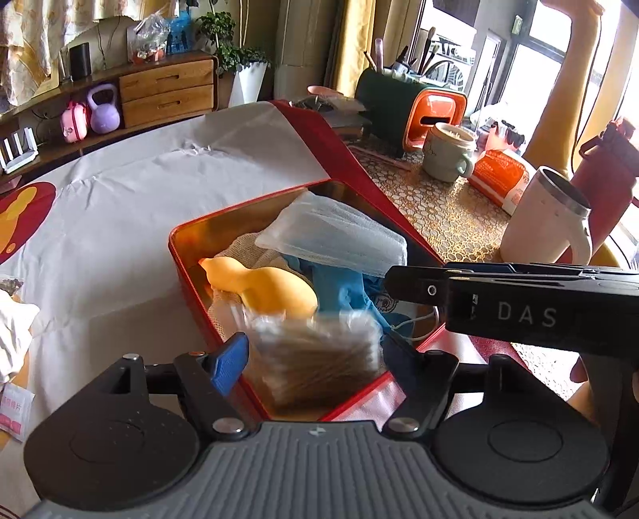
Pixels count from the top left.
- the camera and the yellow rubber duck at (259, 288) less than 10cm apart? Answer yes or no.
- No
